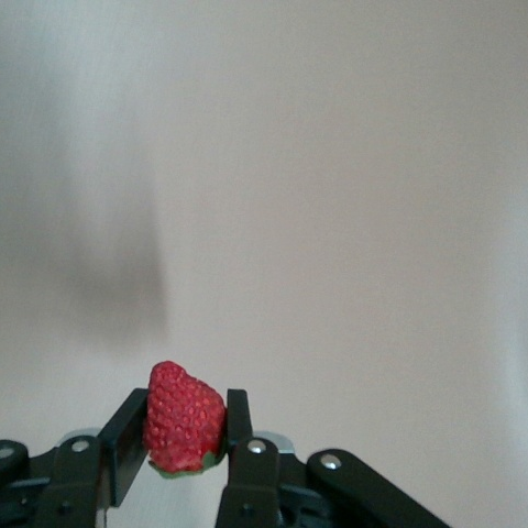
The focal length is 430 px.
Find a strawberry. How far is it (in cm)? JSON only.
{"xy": [184, 424], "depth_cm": 13.0}
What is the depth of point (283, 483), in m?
0.11
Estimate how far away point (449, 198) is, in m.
0.29
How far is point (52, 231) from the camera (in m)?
0.21
